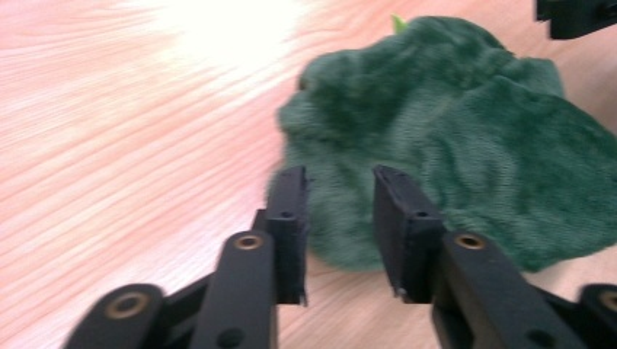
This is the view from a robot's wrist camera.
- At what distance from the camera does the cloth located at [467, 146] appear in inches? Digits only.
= 6.1
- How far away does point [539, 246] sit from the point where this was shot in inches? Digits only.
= 5.6
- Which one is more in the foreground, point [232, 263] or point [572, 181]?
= point [232, 263]
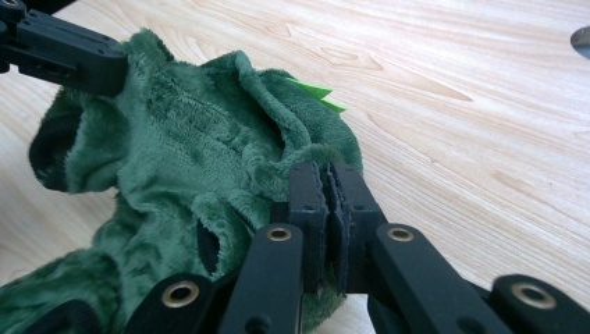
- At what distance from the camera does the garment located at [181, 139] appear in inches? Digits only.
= 5.4
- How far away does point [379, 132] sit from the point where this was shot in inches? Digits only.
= 8.4
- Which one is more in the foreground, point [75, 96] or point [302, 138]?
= point [302, 138]
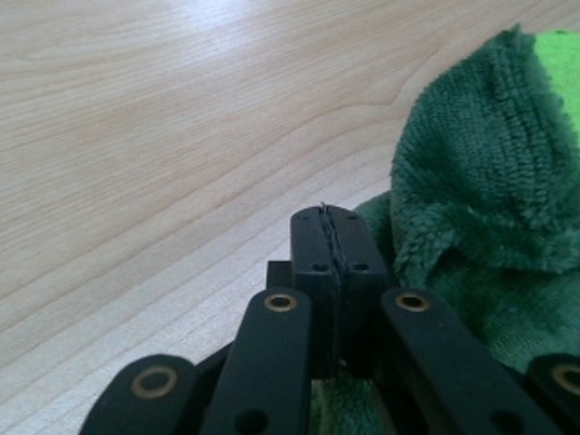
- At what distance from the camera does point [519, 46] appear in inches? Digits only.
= 4.1
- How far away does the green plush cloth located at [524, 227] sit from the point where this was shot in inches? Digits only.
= 3.8
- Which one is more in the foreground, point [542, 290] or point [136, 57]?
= point [542, 290]
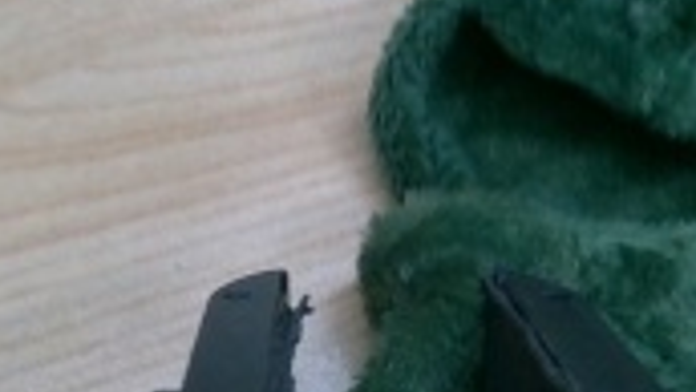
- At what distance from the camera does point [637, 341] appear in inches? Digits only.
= 3.8
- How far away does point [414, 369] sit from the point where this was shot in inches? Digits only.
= 3.4
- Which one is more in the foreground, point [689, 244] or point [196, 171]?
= point [689, 244]
